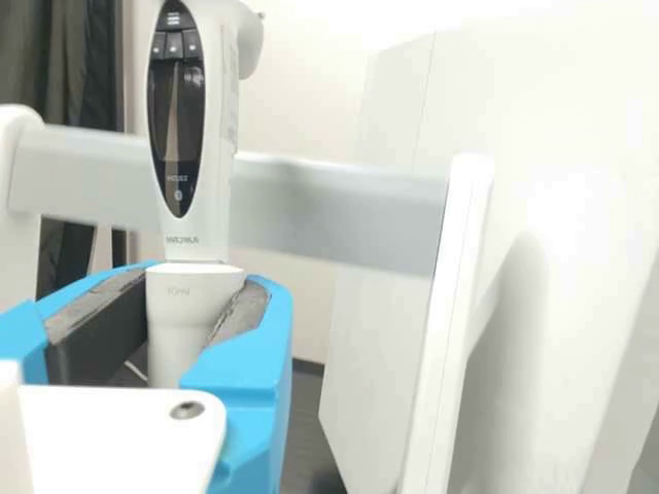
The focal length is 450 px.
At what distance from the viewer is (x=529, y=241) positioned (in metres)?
0.238

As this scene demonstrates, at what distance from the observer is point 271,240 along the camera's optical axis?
0.775 feet

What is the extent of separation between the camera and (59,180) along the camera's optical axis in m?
0.261

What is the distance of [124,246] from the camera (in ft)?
3.723

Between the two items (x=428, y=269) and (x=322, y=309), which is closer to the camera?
(x=428, y=269)

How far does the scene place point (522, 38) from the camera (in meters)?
0.246

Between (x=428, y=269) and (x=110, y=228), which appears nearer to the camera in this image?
(x=428, y=269)

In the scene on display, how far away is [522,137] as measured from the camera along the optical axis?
0.802ft

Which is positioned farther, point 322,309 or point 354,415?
point 322,309

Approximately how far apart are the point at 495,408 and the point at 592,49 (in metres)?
0.190

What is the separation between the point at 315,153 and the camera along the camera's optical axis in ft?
3.303

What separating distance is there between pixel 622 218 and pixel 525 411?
110 mm

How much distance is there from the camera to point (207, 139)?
0.117m

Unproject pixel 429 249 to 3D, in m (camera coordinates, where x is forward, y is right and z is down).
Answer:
(0.219, 0.047, 0.001)

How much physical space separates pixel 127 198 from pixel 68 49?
3.241ft

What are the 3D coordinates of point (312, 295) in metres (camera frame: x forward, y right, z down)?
(1.067, -0.050, 0.118)

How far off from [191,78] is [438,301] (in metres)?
0.149

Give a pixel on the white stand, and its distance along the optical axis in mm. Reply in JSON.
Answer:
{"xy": [340, 214], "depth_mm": 227}

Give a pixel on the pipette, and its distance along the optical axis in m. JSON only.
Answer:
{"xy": [199, 230], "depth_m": 0.122}
